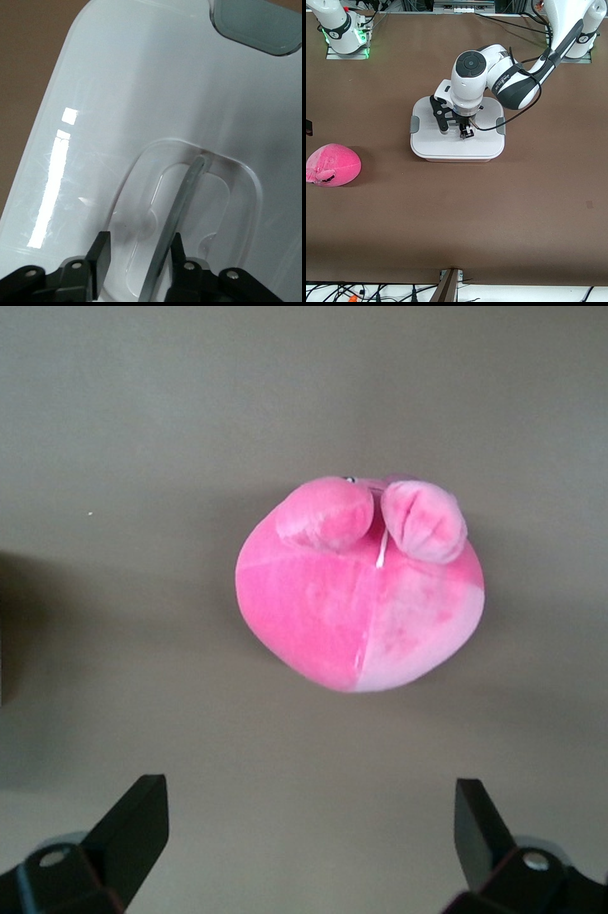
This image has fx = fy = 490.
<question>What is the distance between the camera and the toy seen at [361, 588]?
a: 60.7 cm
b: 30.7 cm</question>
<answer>b</answer>
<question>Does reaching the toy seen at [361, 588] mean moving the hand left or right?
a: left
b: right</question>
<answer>b</answer>
